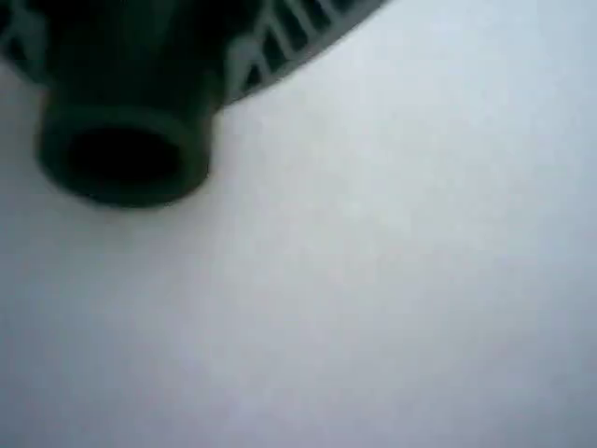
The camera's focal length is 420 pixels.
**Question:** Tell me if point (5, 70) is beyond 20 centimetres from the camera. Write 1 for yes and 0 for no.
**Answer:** 0

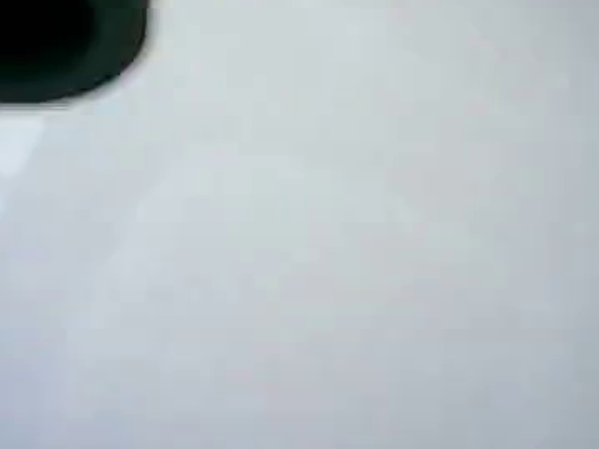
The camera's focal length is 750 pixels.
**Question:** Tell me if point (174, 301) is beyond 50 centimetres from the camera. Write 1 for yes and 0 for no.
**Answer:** 0

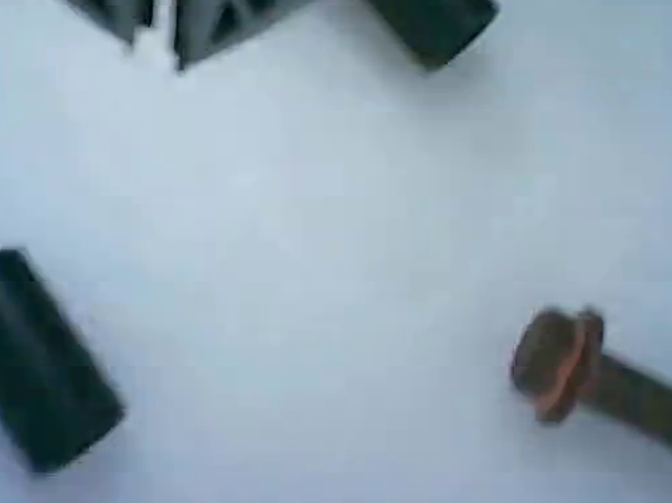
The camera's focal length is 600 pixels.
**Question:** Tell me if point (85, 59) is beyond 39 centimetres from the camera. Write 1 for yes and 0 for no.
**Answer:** 0

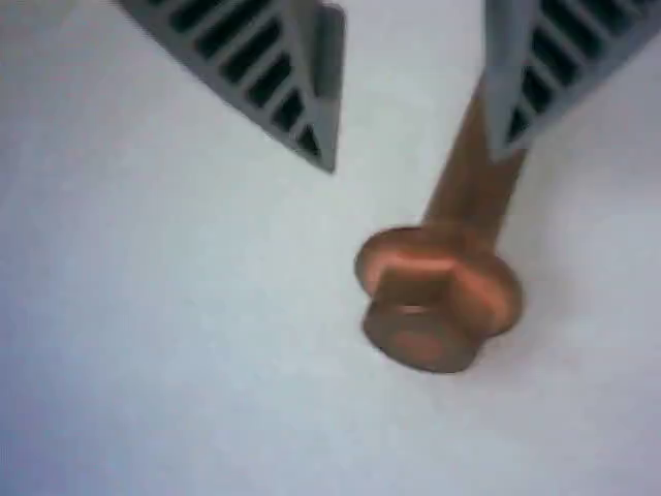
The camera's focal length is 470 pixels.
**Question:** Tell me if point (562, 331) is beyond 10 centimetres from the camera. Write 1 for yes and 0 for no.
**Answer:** 1

